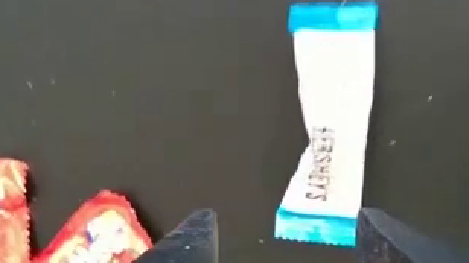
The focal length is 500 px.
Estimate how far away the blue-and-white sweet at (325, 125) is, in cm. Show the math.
Physical size ≈ 9.6 cm
Edges: (318, 244), (334, 1)
Size in the image = √((334 - 318)² + (244 - 1)²) = 244 px
Depth = focal length · physical size / size in the image = 500 · 9.6 / 244 = 19.7 cm
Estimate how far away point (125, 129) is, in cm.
24.1
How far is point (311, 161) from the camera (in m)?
0.192
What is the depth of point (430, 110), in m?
0.192
